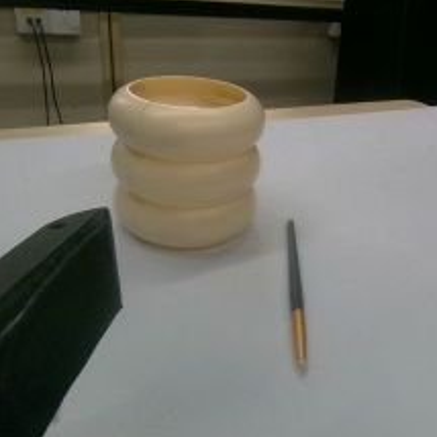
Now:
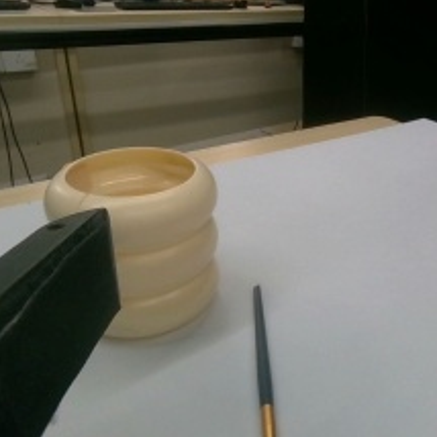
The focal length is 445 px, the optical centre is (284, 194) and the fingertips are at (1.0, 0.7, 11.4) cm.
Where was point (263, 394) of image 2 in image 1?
[294, 302]
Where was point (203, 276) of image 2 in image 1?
[242, 200]
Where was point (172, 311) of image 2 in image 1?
[211, 226]
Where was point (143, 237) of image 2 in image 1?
[193, 148]
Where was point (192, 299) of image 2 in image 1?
[230, 220]
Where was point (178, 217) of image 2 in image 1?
[228, 135]
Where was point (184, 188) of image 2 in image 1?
[237, 109]
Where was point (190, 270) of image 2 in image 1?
[232, 191]
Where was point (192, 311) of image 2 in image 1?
[229, 232]
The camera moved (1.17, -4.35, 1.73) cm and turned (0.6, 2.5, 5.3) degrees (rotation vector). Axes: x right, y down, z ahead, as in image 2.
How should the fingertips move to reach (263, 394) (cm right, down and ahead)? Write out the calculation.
Match in image 1: (294, 302)
Lens distortion: small
With the camera's turn undone = (294, 302) rotated by (-0.6, -2.5, -5.3) degrees = (285, 306)
Parallax in y = 306 − 394 = -88 px
Pixels from centre = 306 − 194 = 112 px
Depth = (focal length × move down − pixels from centre × move ahead) ÷ parallax = (445 × (-4.35) − 112 × 1.73) ÷ (-88) = (-1935.75 − 193.76) ÷ (-88) = -2129.51 ÷ (-88) = 24.2 cm
Right of the camera = (x − centre x) × depth ÷ focal length = (263 − 284) × 24.2 ÷ 445 = -1.1 cm
Down from the camera = (y − centre y) × depth ÷ focal length = (394 − 194) × 24.2 ÷ 445 = 10.9 cm
From the fingertips = (right, down, depth) − fingertips = (-1.1, 10.9, 24.2) − (1.0, 0.7, 11.4) = (-2.1, 10.2, 12.8) cm
Would closing now pinch that exact spot? no
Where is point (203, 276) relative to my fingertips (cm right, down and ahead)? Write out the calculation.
Match in image 1: (242, 200)
Lens distortion: small
With the camera's turn undone = (242, 200) rotated by (-0.6, -2.5, -5.3) degrees = (223, 209)
Parallax in y = 209 − 276 = -67 px
Pixels from centre = 209 − 194 = 15 px
Depth = (focal length × move down − pixels from centre × move ahead) ÷ parallax = (445 × (-4.35) − 15 × 1.73) ÷ (-67) = (-1935.75 − 25.95) ÷ (-67) = -1961.7 ÷ (-67) = 29.3 cm
Right of the camera = (x − centre x) × depth ÷ focal length = (203 − 284) × 29.3 ÷ 445 = -5.3 cm
Down from the camera = (y − centre y) × depth ÷ focal length = (276 − 194) × 29.3 ÷ 445 = 5.4 cm
From the fingertips = (right, down, depth) − fingertips = (-5.3, 5.4, 29.3) − (1.0, 0.7, 11.4) = (-6.3, 4.7, 17.9) cm
Would closing now pinch that exact spot? no
